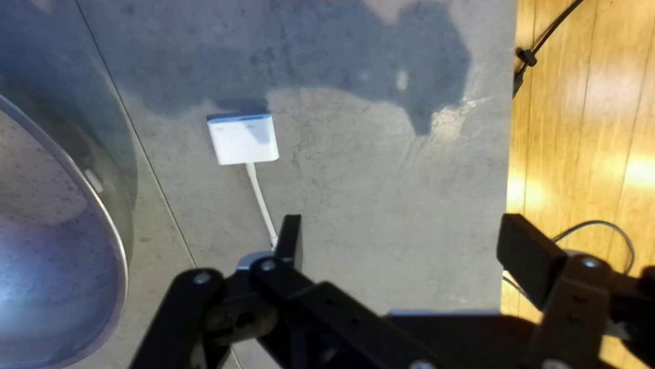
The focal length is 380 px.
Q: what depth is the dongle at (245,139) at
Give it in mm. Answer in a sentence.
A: Measured from the camera, the dongle at (245,139) is 225 mm away.
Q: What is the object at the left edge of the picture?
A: A metal bowl
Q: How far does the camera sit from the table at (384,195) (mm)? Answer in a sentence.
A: In this image, the depth of the table at (384,195) is roughly 247 mm.
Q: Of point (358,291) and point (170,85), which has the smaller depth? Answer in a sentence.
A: Between point (358,291) and point (170,85), the one closer to the camera is point (170,85).
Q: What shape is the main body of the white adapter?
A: It is a flat, roughly square block with rounded corners.
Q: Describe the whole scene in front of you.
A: You are looking down at a grey surface with a white cable adapter on it and a shiny round bowl at the left. Your black gripper fingers reach in from the bottom, and a shadow falls across the upper part of the surface. On the right there is a light wooden floor with black cables lying on it.
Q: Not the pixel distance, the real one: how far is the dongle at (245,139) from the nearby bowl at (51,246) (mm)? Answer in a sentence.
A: Going straight from the dongle at (245,139) to the nearby bowl at (51,246) covers 163 mm.
